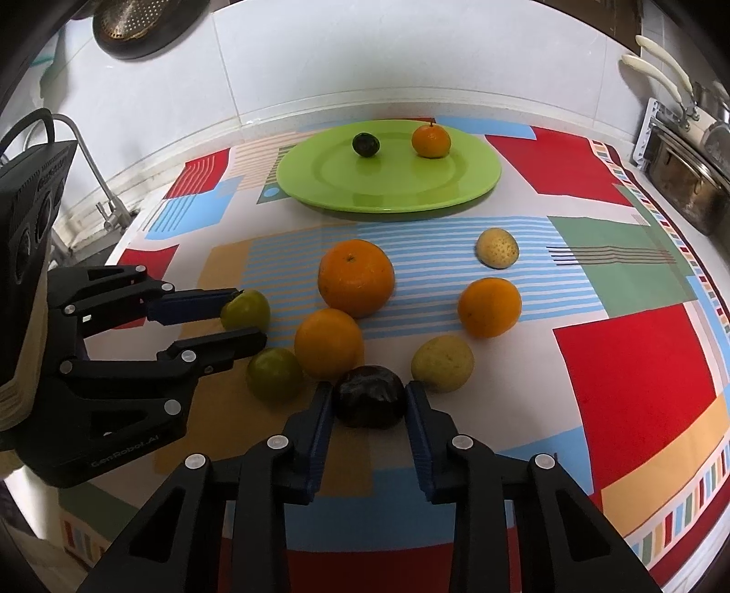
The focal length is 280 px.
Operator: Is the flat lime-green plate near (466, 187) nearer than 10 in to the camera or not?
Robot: Yes
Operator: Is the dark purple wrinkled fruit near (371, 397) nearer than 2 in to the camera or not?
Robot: No
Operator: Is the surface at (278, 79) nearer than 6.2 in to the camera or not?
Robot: No
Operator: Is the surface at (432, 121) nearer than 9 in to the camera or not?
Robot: No
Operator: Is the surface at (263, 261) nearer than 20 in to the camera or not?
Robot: Yes
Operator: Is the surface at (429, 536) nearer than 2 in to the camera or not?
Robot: No
